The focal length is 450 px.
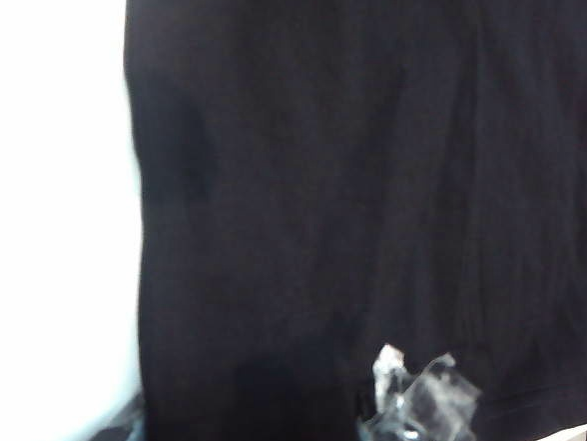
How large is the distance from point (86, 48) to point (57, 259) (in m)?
0.04

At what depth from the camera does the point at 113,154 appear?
0.297ft

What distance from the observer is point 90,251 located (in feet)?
0.29

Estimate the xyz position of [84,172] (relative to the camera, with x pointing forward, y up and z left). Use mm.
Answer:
(87, 9, 40)

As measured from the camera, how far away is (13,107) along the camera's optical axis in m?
0.08

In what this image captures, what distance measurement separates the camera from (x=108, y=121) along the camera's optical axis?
8.9 cm

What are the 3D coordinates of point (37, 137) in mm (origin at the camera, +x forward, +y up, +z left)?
(82, 15, 46)

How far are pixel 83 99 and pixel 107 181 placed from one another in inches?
0.62

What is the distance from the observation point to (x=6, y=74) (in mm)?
78

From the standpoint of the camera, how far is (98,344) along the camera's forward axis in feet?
0.30

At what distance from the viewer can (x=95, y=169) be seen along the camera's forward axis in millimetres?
89

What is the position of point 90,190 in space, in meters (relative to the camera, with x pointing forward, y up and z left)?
(0.088, 0.006, 0.039)

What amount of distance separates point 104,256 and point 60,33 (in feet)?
0.14

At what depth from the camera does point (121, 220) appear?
9.2cm

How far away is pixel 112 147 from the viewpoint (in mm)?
90
